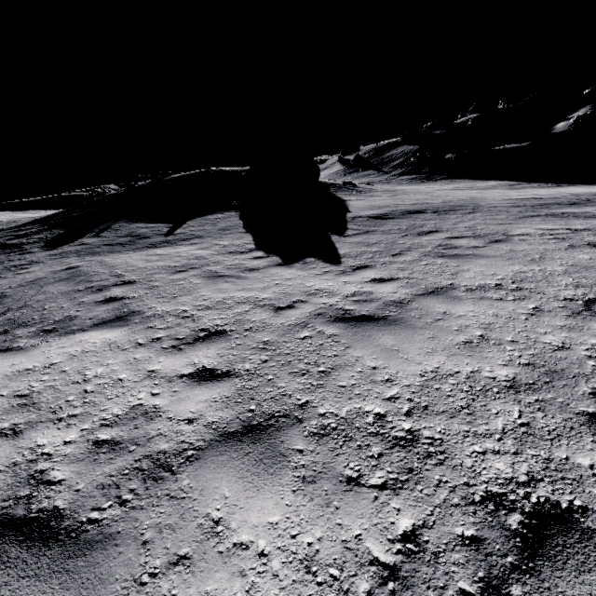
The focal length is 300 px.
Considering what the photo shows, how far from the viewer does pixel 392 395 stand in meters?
3.14

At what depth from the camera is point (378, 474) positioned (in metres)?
2.36

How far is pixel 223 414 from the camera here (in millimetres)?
3064

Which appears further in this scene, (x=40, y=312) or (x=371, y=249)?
(x=371, y=249)

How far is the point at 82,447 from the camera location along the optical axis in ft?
9.02

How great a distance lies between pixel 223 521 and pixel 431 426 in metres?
1.90

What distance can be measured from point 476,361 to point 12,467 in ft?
15.5

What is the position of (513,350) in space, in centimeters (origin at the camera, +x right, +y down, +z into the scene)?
(263, 64, 363)

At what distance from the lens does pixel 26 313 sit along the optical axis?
21.3ft

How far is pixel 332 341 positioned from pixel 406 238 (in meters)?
6.45

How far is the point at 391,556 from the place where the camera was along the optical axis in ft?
6.06

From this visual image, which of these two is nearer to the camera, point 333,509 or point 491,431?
point 333,509

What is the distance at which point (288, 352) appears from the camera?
405 cm

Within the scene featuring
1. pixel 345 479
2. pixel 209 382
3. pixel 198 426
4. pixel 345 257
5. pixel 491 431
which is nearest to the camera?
pixel 345 479

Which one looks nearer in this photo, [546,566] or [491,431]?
[546,566]

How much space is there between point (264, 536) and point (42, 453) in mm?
2217

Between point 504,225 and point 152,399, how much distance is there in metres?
10.9

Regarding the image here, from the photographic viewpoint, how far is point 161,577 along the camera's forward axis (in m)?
1.82

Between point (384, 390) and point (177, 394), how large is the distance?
232 cm

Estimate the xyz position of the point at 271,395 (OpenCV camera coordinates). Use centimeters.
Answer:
(-29, 108, 331)

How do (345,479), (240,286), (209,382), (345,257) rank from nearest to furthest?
(345,479) < (209,382) < (240,286) < (345,257)

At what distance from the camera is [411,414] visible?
2875mm

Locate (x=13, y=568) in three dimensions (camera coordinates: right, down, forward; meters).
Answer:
(-1.81, 1.72, 1.90)
